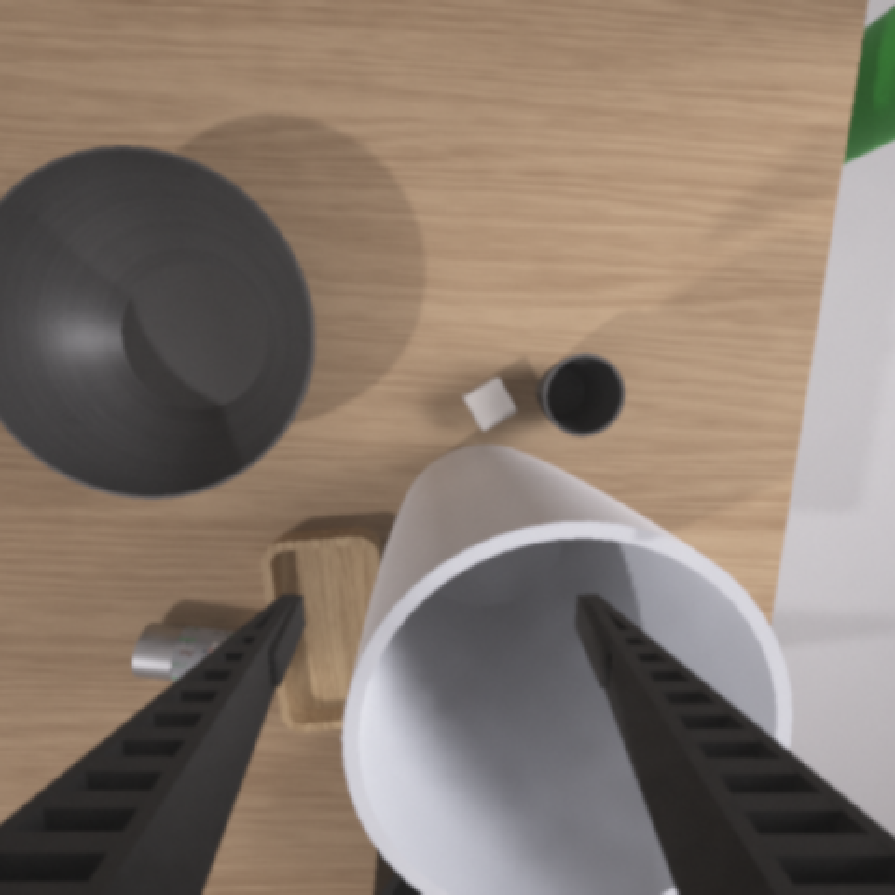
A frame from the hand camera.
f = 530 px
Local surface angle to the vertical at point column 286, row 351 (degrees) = 44
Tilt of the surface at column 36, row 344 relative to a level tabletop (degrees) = 58
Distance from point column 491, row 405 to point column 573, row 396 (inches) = 2.3
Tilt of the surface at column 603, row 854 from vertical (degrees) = 1
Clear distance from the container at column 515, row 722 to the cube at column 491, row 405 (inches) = 0.4
